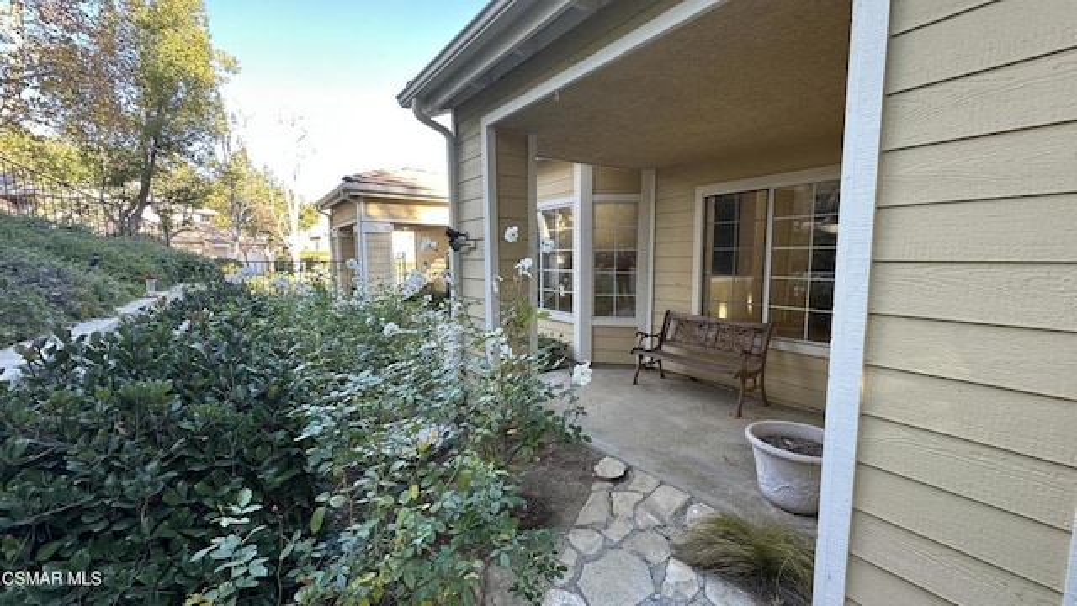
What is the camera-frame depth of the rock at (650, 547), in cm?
194.9
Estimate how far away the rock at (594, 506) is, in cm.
218.9
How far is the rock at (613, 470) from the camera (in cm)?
249.4
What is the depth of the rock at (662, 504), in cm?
221.1
